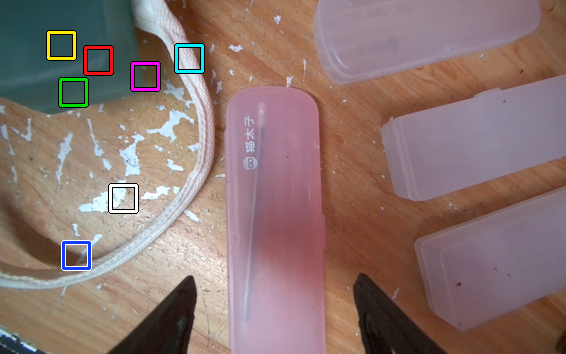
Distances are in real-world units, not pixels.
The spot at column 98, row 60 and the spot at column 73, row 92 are 2.8 cm apart.
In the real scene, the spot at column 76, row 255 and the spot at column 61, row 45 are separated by 14.2 cm, point to point.
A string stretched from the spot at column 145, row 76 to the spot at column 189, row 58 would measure 4.5 cm.
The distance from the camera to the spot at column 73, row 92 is 11.2 cm.
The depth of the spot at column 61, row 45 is 9.8 cm.
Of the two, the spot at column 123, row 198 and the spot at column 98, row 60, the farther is the spot at column 123, row 198.
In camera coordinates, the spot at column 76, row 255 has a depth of 15.5 cm.
